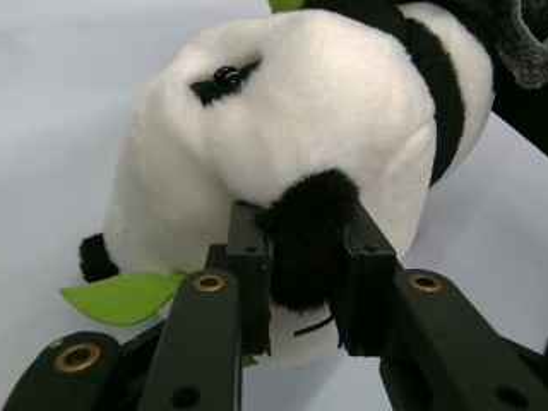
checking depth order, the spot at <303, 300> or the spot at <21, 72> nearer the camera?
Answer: the spot at <303, 300>
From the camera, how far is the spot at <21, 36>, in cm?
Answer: 23.8 centimeters
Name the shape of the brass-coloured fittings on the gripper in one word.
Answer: Round
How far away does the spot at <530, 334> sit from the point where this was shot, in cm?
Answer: 26.7 centimeters
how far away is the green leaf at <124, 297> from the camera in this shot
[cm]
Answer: 12.7 centimeters
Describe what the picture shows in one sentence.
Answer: A robot gripper's black jaws are closed around the black ear of a white and black plush panda that has green leaf pieces and lies on a pale surface.
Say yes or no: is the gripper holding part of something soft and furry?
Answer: Yes, it is.
